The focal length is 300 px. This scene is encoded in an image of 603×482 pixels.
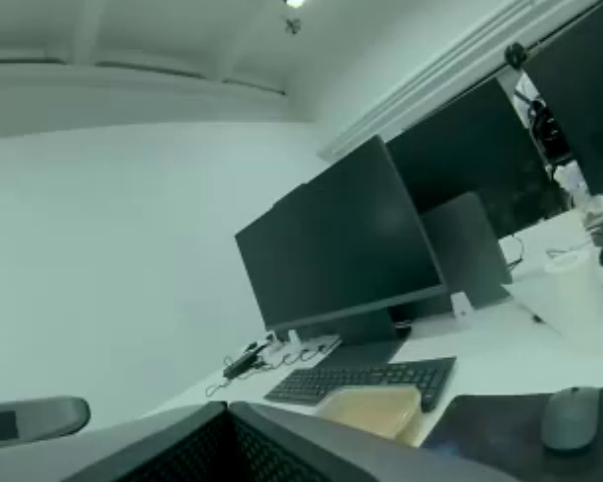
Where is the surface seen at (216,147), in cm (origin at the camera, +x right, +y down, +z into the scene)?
(-70.5, -81.6, 244.0)

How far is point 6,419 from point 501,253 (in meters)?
0.769

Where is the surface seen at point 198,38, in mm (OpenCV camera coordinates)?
(-922, -2023, 2538)

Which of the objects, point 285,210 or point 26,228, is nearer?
point 285,210

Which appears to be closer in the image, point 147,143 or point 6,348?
point 6,348

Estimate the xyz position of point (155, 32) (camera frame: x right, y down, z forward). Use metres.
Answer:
(-1.237, -1.947, 2.227)

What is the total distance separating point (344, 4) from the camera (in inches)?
104.44

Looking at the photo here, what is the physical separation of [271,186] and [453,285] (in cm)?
215.6

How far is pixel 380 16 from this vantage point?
8.795 ft

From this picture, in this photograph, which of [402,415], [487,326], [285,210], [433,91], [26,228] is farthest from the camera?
[433,91]

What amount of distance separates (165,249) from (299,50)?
9.204ft

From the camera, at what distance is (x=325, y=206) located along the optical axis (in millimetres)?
661

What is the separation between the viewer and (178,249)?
181.8cm

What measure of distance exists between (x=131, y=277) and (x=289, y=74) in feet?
10.375

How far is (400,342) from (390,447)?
25.46 inches

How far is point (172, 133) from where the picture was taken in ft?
7.214

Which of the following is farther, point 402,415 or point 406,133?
point 406,133

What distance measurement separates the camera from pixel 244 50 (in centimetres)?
280.2

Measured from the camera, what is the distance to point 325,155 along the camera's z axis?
3388 millimetres

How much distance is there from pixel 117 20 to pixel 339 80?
229.8cm

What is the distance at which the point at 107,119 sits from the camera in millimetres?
1875

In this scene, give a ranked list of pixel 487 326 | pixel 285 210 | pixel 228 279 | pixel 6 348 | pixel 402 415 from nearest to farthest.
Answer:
pixel 402 415 → pixel 487 326 → pixel 285 210 → pixel 6 348 → pixel 228 279

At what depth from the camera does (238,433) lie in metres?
0.088
